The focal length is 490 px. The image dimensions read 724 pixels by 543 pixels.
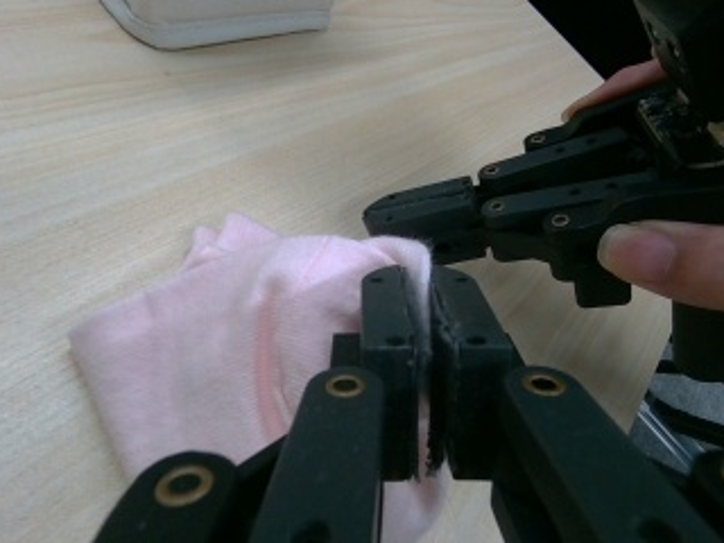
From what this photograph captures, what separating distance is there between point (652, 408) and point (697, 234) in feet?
4.137

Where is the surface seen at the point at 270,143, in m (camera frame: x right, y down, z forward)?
(-0.037, -0.052, 0.201)

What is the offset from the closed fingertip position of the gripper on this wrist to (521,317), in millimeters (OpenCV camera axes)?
(58, 13, 103)

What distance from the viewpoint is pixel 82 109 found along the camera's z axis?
170 millimetres

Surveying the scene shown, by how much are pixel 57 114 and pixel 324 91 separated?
113mm

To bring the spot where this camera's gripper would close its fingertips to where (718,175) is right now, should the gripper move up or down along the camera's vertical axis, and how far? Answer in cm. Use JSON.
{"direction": "up", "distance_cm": 3.3}

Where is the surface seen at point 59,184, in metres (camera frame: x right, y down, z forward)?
(-0.093, -0.027, 0.153)

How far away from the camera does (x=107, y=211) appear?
0.155 meters

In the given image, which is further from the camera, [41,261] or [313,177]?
[313,177]

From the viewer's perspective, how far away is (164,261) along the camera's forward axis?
0.510 feet

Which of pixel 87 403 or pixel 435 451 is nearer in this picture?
pixel 435 451

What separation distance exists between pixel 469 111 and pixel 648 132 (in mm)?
149

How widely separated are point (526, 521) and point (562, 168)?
0.126m

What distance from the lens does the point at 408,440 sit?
0.076 m

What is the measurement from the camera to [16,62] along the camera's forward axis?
168 mm

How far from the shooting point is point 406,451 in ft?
0.248

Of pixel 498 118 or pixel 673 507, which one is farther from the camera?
pixel 498 118

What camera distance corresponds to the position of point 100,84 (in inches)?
7.03

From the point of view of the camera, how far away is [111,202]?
15.8 cm

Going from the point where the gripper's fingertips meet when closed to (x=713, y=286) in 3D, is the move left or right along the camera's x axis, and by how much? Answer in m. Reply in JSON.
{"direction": "right", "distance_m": 0.075}

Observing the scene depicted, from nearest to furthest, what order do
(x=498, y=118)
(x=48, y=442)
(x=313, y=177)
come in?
(x=48, y=442) < (x=313, y=177) < (x=498, y=118)

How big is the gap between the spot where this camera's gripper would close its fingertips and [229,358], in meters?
0.047

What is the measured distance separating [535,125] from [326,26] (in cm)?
14.6

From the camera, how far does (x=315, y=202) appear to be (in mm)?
196

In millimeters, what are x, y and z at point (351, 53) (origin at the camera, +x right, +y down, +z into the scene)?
(-5, -116, 261)

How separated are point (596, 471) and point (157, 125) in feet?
0.587

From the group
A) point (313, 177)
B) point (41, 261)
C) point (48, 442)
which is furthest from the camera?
point (313, 177)
